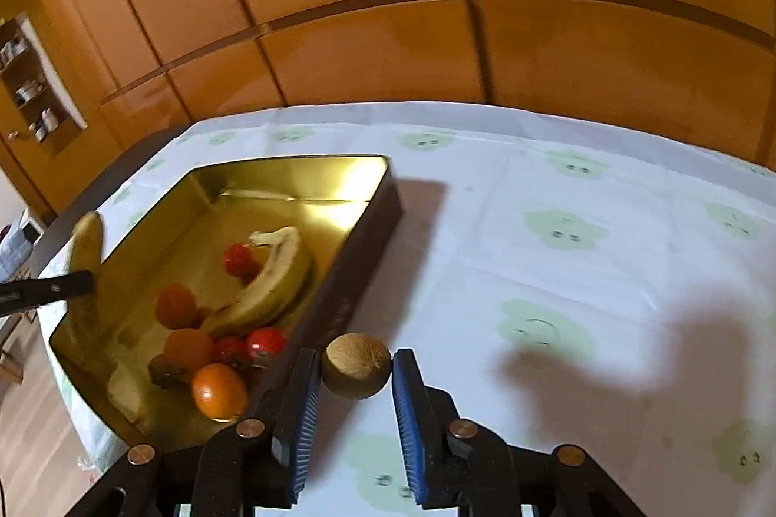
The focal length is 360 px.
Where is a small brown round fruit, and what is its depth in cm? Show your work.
Position in the image: (356, 363)
Edges: (354, 399), (357, 333)
Size in pixels = √((357 − 354)² + (399 − 333)²) = 66 px
True size ≈ 2.2 cm
Depth = focal length × true size ÷ size in pixels = 360 × 2.2 ÷ 66 = 12.0 cm
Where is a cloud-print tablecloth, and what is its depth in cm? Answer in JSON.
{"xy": [598, 229], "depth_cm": 24.4}
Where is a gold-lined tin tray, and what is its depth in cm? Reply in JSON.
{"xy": [245, 182], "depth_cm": 39.6}
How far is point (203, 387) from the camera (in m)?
0.206
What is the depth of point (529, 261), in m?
0.247
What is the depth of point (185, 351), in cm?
22.9
